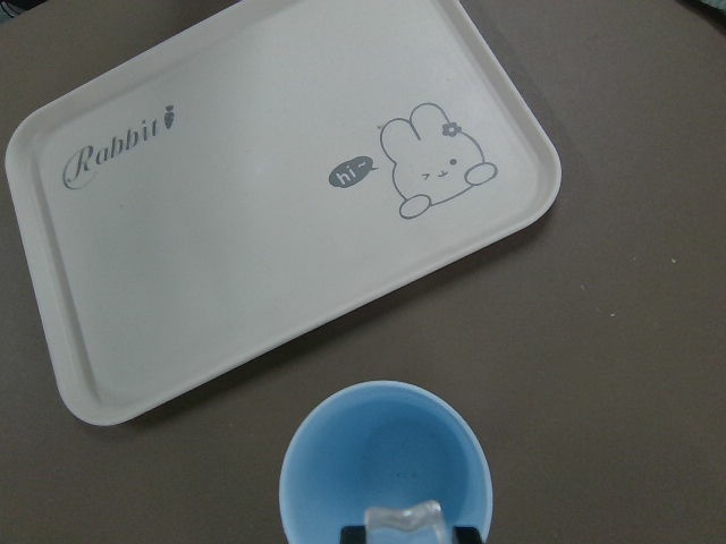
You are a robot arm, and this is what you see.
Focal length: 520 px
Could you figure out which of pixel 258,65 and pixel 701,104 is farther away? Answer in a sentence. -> Pixel 258,65 lies farther out.
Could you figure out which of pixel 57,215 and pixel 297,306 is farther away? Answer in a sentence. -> Pixel 57,215 lies farther out.
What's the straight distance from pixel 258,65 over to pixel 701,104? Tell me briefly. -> About 26.3 centimetres apart.
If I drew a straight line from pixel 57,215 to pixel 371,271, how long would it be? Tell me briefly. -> About 21.1 centimetres, straight-line.
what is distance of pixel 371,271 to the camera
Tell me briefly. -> 29.2 centimetres from the camera.
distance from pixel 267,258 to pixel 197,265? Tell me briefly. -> Best guess: 4.3 centimetres.
